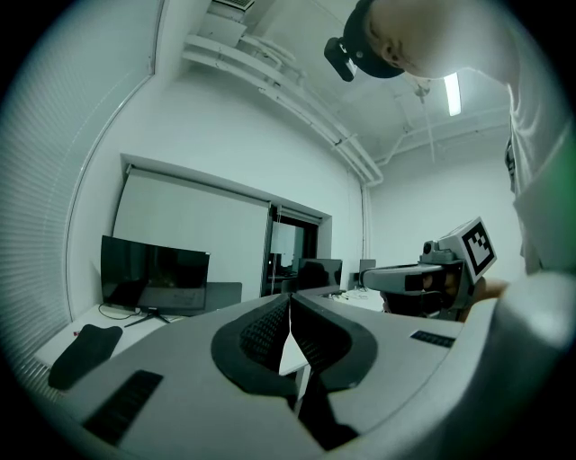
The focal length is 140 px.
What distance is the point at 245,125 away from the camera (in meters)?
1.162

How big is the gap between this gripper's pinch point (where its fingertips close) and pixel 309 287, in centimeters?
122.4

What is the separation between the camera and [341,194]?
2120 mm

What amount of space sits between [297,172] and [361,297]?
1744 millimetres

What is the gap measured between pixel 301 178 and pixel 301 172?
0.238ft

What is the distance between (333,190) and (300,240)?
0.927 meters

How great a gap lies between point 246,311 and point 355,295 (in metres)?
1.957

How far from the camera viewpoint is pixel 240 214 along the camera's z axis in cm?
123.7

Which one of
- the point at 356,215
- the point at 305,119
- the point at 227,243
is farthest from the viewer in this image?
the point at 356,215

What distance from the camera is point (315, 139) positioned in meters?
1.867

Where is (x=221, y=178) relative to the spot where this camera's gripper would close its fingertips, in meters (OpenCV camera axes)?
(-0.558, -0.483, 0.901)

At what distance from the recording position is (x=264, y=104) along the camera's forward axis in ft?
4.361

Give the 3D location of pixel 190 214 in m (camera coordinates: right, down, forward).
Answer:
(-0.805, -0.132, 0.968)

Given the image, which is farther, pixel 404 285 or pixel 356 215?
pixel 356 215

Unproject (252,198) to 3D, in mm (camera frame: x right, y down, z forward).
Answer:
(-366, -327, 1324)

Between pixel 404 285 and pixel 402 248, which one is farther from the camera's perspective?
pixel 402 248

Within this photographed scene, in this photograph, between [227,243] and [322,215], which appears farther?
[322,215]

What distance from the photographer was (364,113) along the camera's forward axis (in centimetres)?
175.2

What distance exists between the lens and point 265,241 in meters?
1.407

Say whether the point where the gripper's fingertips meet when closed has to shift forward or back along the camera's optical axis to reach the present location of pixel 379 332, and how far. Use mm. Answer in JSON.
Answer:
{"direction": "back", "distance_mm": 64}

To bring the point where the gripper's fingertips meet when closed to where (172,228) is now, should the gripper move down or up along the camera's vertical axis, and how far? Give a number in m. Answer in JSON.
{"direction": "up", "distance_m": 0.067}

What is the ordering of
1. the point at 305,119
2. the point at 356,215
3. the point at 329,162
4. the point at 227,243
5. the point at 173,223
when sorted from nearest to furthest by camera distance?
1. the point at 173,223
2. the point at 227,243
3. the point at 305,119
4. the point at 329,162
5. the point at 356,215

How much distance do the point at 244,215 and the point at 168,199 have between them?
2.203 ft

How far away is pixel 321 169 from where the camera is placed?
1.850m

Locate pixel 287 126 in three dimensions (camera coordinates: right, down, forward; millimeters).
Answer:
(-16, -1372, 1528)

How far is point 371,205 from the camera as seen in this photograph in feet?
8.899

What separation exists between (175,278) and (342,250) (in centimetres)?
199.5
